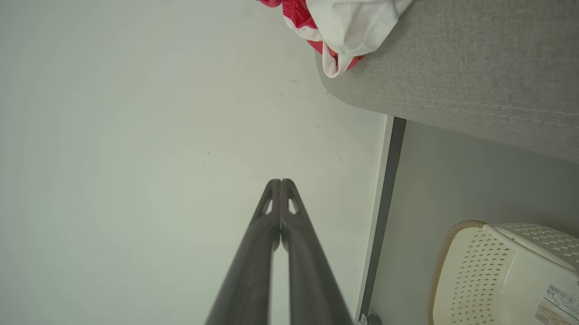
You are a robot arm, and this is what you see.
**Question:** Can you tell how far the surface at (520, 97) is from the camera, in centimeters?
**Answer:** Roughly 11.1 centimeters from the viewpoint.

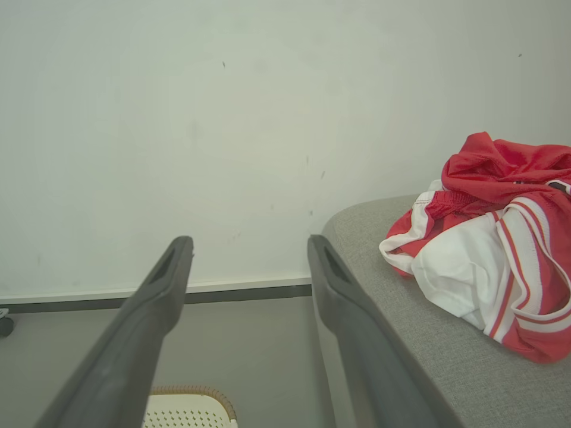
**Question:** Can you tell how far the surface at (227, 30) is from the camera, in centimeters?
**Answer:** Roughly 53.2 centimeters from the viewpoint.

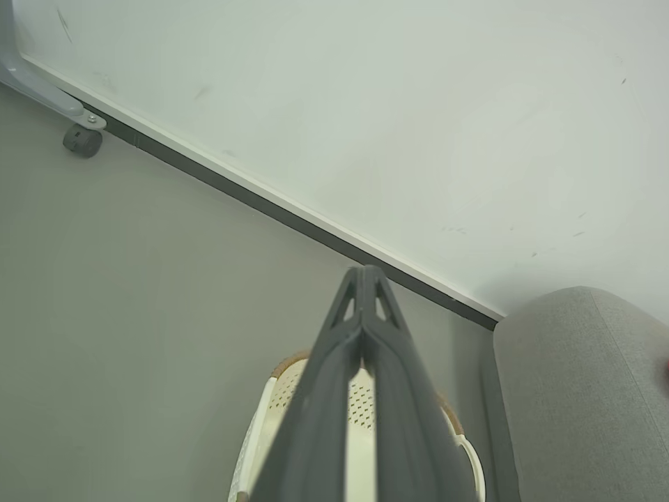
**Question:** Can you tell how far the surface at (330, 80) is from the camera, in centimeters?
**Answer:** Roughly 57.5 centimeters from the viewpoint.

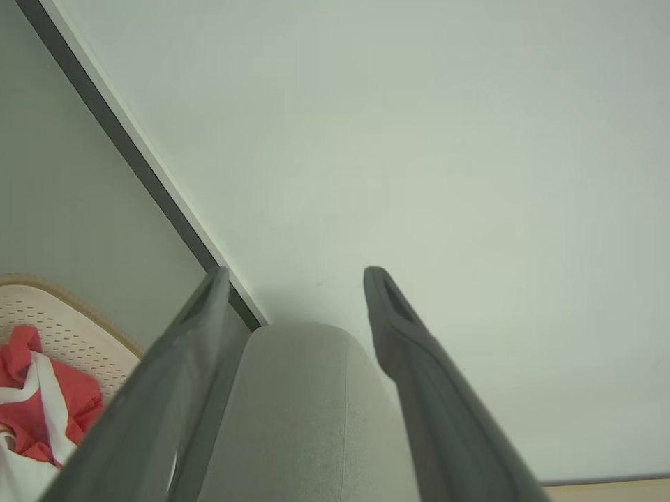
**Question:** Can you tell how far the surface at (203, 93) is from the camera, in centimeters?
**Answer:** Roughly 52.8 centimeters from the viewpoint.

